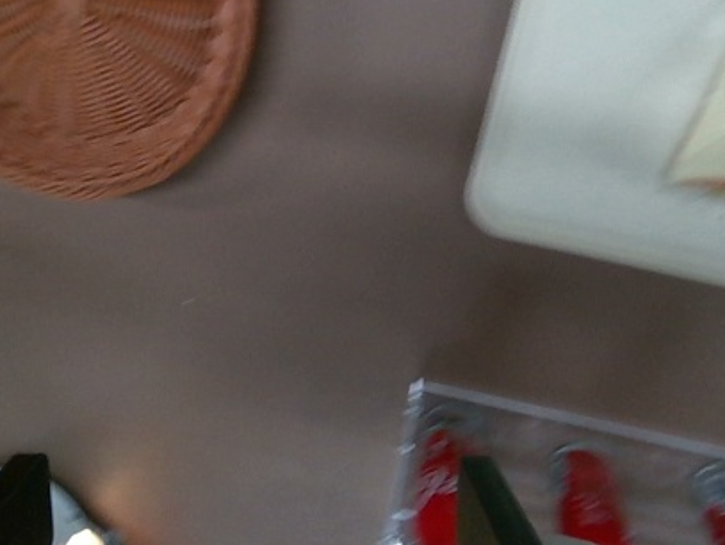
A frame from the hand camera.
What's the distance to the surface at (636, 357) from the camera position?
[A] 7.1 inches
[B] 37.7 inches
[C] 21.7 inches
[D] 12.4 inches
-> C
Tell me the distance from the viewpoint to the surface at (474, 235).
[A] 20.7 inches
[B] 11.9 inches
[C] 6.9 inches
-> A
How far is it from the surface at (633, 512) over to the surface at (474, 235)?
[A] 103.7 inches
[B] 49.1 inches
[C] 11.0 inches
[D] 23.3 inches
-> C
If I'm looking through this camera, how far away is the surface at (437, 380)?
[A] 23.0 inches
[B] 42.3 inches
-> A
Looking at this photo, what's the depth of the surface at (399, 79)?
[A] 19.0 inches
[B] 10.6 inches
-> A
